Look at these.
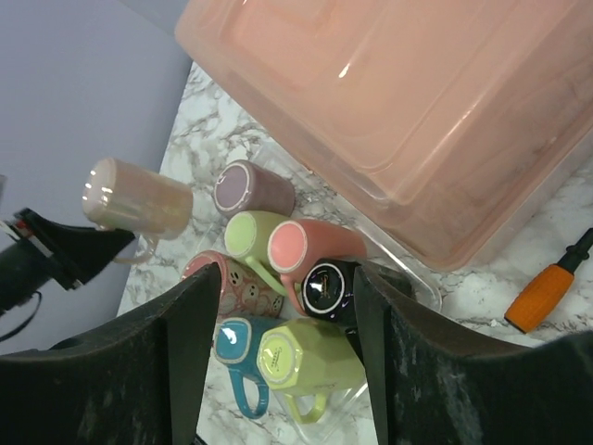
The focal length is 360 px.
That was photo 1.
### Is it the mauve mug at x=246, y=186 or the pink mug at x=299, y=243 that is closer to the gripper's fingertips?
the pink mug

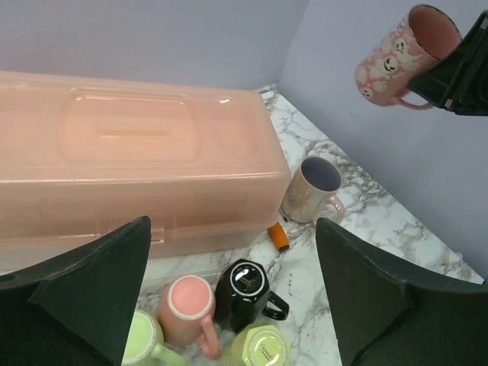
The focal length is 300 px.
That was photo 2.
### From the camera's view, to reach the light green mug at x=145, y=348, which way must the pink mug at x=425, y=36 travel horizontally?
left

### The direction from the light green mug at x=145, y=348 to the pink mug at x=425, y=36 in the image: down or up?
up

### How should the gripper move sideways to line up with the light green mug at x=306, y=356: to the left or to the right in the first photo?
right

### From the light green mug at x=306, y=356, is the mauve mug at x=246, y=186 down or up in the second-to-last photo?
up

